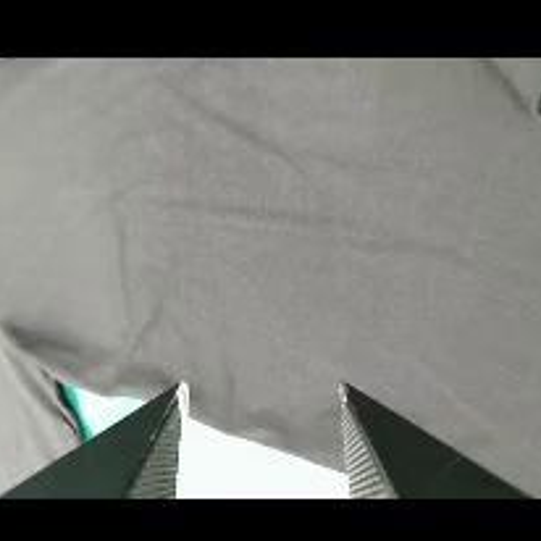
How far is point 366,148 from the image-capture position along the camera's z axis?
0.318m

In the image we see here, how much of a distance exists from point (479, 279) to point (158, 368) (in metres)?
0.225

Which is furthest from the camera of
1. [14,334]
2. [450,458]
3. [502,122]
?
[14,334]

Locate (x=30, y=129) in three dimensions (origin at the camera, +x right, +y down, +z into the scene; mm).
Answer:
(-171, -100, 427)

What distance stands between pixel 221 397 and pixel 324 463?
80mm

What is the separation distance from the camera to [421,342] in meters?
0.329

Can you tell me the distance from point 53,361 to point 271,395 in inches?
7.60

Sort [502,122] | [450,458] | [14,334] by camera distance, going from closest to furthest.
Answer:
[450,458] → [502,122] → [14,334]

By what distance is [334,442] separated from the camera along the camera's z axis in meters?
0.370

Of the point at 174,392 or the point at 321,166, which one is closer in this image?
the point at 174,392

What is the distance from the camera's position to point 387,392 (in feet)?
1.132

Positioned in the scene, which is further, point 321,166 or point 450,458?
point 321,166

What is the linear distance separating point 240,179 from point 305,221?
0.157ft

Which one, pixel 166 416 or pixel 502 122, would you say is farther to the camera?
pixel 502 122

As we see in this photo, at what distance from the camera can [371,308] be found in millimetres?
338

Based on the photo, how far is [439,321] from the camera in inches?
12.66

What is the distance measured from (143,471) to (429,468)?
2.24 inches

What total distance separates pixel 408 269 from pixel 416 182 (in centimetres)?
4.5

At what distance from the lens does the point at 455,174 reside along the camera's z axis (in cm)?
30.1

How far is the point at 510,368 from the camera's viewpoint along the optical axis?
309mm

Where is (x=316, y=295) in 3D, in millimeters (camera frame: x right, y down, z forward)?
(27, 15, 352)

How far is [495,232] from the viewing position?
0.298 meters

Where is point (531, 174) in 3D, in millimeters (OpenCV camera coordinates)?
(117, -43, 285)
